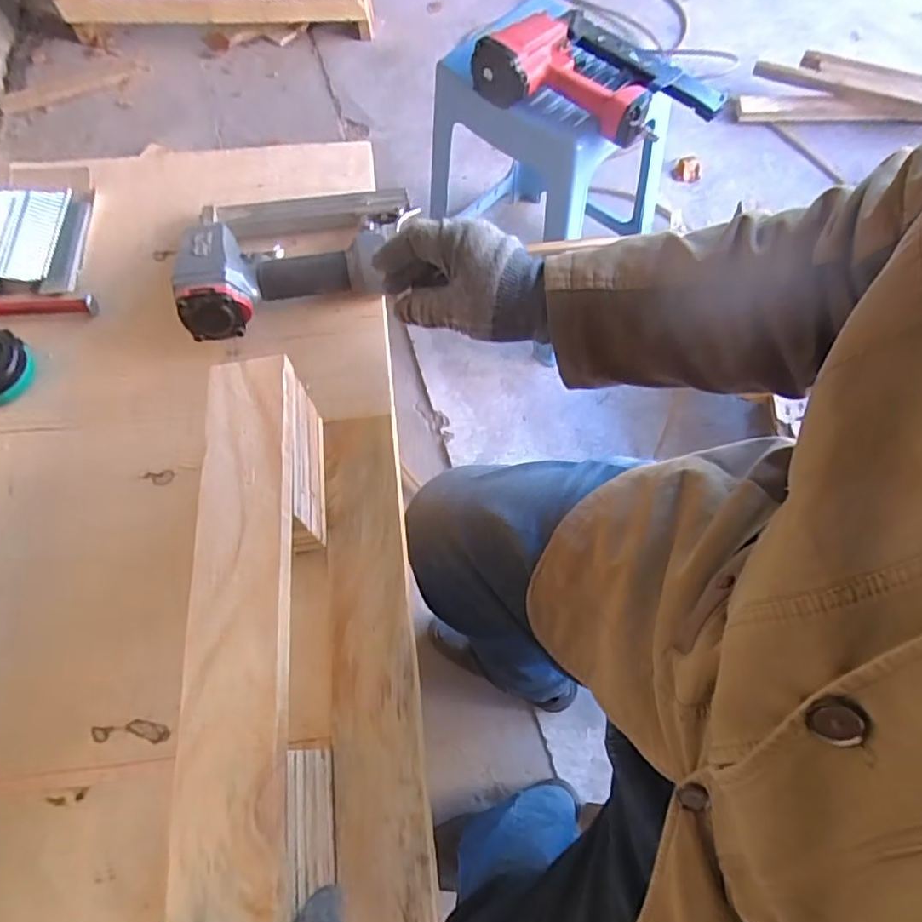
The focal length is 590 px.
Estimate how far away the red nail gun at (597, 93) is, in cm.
88.0
